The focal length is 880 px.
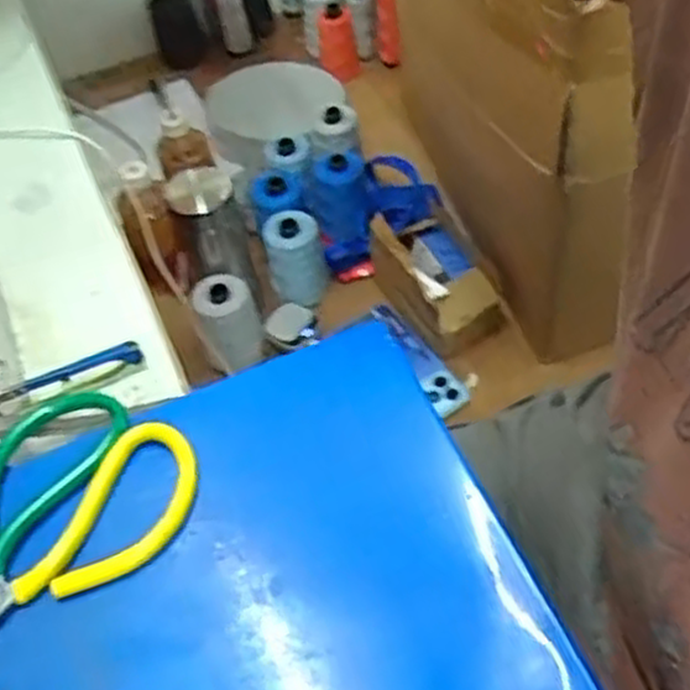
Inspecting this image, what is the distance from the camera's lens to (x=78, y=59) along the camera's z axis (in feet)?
4.299

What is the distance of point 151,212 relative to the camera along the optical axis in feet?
3.303

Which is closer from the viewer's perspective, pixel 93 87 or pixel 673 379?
pixel 673 379

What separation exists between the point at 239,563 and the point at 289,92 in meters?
0.969

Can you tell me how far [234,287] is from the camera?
0.964m

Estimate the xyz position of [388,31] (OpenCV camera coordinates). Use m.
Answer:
(0.065, -0.464, 1.267)

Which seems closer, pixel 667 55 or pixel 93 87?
pixel 667 55

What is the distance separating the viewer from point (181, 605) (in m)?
0.439

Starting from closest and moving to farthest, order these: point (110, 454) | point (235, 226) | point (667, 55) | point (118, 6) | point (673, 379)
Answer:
point (667, 55) → point (673, 379) → point (110, 454) → point (235, 226) → point (118, 6)

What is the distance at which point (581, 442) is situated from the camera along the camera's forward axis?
1.963ft

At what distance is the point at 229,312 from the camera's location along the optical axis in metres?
0.970

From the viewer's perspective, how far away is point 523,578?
1.448ft

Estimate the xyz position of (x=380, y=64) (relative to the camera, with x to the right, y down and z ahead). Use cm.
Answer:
(5.4, -42.9, 131.6)

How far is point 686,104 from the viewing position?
1.098 feet

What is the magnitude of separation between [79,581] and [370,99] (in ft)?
3.385

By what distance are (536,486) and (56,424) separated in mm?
309

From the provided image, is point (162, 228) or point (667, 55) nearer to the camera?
point (667, 55)

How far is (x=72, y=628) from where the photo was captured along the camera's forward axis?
43.1cm

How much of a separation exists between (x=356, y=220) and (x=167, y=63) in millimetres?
575

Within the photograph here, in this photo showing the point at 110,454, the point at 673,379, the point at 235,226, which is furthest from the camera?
the point at 235,226

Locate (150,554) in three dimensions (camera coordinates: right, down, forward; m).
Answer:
(-0.096, 0.103, 0.449)

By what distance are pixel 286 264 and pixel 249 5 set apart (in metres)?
0.603

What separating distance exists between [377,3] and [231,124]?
0.888 feet
